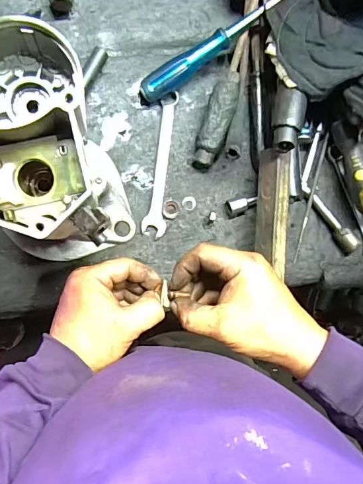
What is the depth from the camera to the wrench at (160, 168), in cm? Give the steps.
Edge pixels: (168, 96), (155, 238)
Actual size parallel to the image plane ≈ 16.7 cm
Apparent size = √((168 − 155)² + (238 − 96)²) = 143 px
Focal length ≈ 410 px
Depth = focal length × actual size ÷ apparent size = 410 × 16.7 ÷ 143 = 47.9 cm
